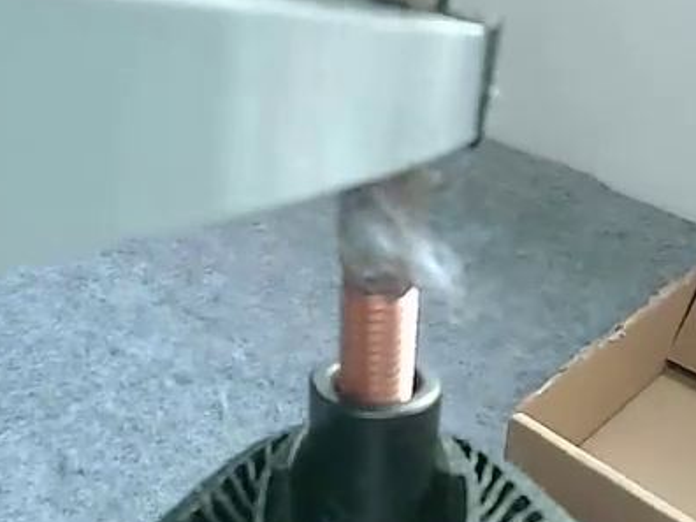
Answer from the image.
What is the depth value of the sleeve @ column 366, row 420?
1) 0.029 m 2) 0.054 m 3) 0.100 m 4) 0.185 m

3

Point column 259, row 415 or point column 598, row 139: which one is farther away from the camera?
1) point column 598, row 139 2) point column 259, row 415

1

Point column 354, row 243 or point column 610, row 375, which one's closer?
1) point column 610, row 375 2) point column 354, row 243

2

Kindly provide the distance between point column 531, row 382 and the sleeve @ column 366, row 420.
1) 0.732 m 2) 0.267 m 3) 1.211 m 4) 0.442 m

2

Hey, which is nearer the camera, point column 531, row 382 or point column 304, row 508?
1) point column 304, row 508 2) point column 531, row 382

1

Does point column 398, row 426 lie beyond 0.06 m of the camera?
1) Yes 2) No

1

